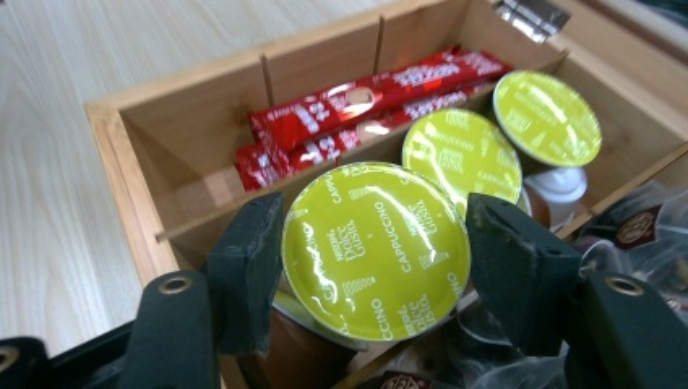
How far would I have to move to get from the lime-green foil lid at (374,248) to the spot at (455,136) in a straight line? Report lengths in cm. ~8.7 centimeters
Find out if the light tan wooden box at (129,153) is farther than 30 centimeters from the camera no
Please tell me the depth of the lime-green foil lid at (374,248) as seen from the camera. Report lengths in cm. ~8.2 centimeters
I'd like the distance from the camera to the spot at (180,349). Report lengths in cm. ~5.0 centimeters
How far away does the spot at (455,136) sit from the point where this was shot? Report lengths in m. ~0.149 meters
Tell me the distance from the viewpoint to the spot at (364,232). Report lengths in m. ~0.084 meters
